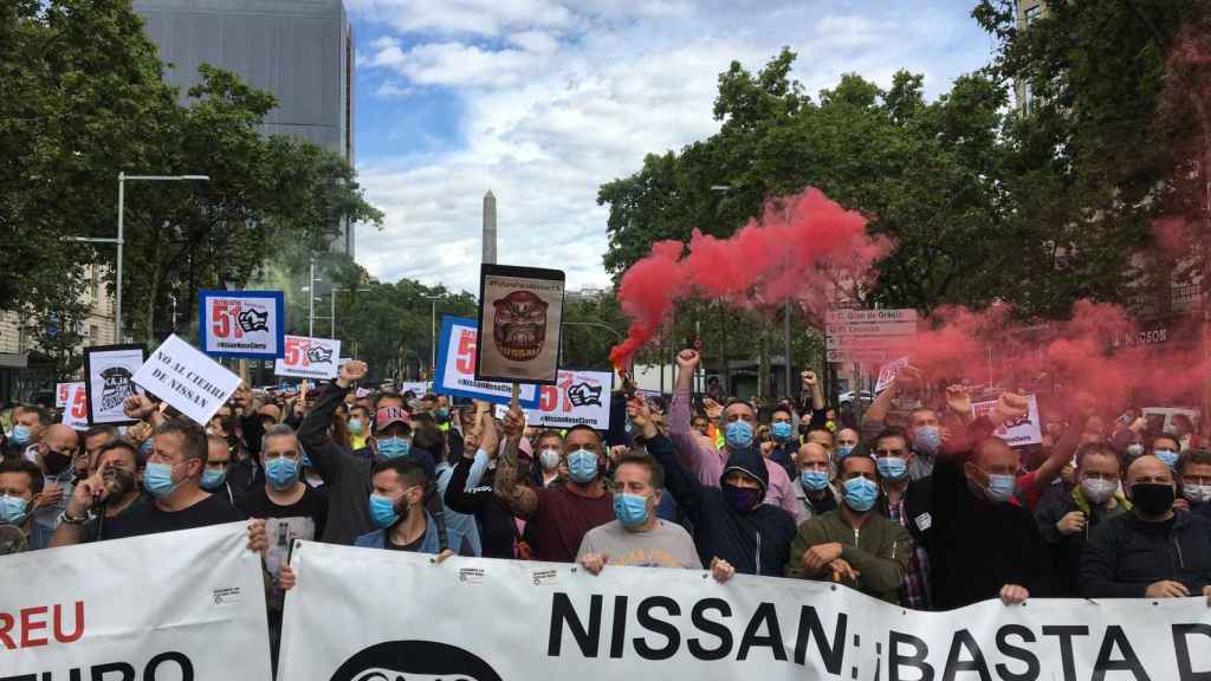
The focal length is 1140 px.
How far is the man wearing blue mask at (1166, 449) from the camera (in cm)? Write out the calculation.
Opposite edges: (1152, 439), (1178, 458)
Actual size ≈ 22.0 cm
Size in pixels = √((1178 − 1152)² + (458 − 439)²) = 32 px
Distance from the camera = focal length × actual size / size in pixels = 1140 × 22.0 / 32 = 783.8 cm
